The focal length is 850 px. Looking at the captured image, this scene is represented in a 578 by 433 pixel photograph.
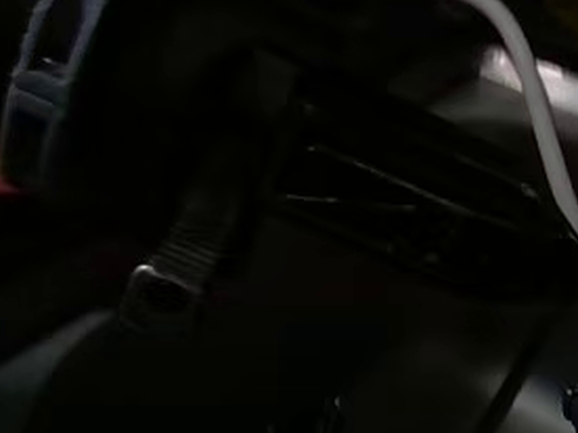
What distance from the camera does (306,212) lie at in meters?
0.15

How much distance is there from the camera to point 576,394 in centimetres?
10.2

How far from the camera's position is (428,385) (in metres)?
0.50

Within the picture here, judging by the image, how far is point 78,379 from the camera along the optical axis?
0.965 ft

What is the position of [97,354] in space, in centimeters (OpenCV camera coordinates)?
(-6.6, 4.8, 30.4)

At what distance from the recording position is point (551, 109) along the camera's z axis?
0.45 metres

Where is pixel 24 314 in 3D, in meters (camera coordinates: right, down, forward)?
(-0.087, 0.033, 0.291)

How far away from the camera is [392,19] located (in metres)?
0.46

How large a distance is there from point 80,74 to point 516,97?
1.201 ft

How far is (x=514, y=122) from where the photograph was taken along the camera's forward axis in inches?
17.64

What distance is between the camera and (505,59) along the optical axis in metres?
0.47

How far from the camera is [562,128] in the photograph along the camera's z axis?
0.45m

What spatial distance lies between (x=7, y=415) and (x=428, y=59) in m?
0.28

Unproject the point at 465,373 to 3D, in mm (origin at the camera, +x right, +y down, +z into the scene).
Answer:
(109, 95, 506)
